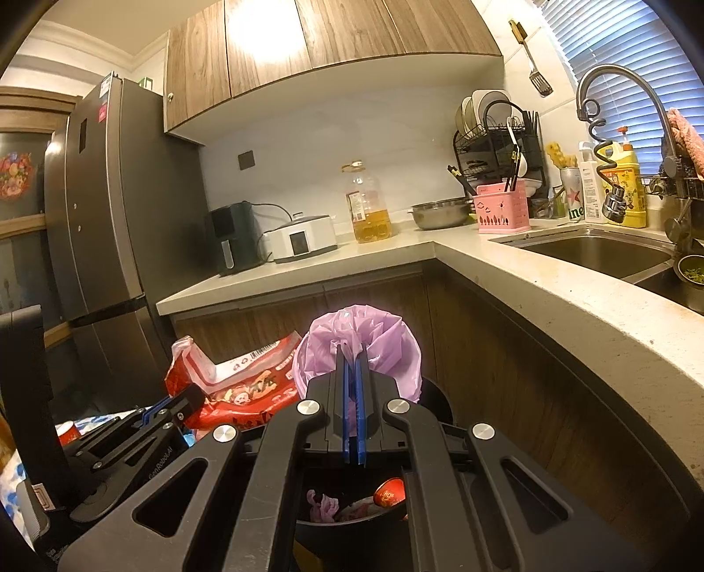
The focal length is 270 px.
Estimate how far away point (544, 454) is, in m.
0.249
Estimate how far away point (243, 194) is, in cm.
126.5
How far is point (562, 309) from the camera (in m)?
0.191
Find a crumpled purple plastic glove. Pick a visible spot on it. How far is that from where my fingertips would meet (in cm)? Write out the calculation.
Where the fingertips would meet: pixel (352, 363), depth ≈ 12.9 cm
Crumpled purple plastic glove: pixel (356, 347), depth ≈ 12.7 cm
Ahead = object depth − fingertip depth = 12.7 − 12.9 = -0.2 cm
Right of the fingertips ≈ 0.2 cm
Down from the fingertips ≈ -0.8 cm
Straight-line distance = √(ahead² + right² + down²) = √((-0.2)² + 0.2² + (-0.8)²) = 0.8 cm
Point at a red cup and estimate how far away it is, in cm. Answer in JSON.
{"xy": [389, 490], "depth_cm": 32.8}
